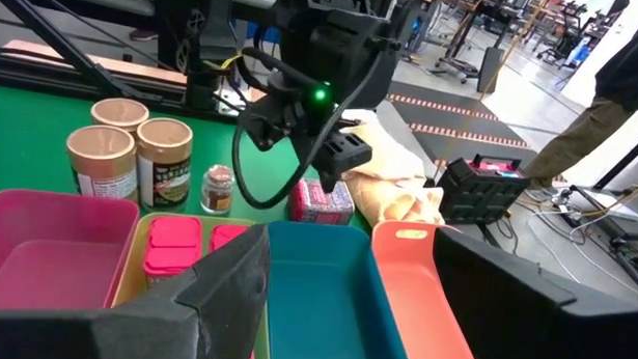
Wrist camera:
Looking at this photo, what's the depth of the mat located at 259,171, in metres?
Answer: 0.563 metres
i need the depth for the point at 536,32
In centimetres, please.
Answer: 542.5 centimetres
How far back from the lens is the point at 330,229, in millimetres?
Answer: 403 millimetres
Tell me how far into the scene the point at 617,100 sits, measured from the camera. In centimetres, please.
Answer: 201.7 centimetres
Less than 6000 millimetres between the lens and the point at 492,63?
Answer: yes
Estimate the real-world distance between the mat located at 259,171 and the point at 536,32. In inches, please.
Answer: 257.6 inches
